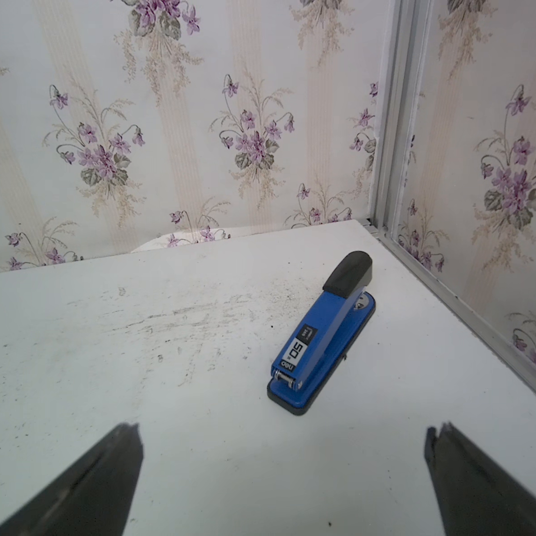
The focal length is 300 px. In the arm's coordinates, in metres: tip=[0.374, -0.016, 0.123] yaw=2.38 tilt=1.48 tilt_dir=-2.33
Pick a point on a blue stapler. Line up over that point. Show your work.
Blue stapler: pixel (316, 347)
Going straight down, the gripper lands: below the image
Gap right in the image ≈ 0.025 m
Gap up in the image ≈ 0.118 m
Image right, in the arm's axes = (cos(yaw), sin(yaw)) = (cos(2.38), sin(2.38)) = (-0.724, 0.690)
Image up, in the arm's axes = (-sin(yaw), cos(yaw)) = (-0.690, -0.724)
Move = gap right × image right + gap up × image up = 0.025 × (-0.724, 0.690) + 0.118 × (-0.690, -0.724) = (-0.100, -0.068) m
New position = tip + move = (0.374, -0.016) + (-0.100, -0.068) = (0.274, -0.084) m
Length of the move = √((-0.100)² + (-0.068)²) = 0.121 m
Lined up before the move (within 0.02 m)? 0.121 ≥ 0.02, so no
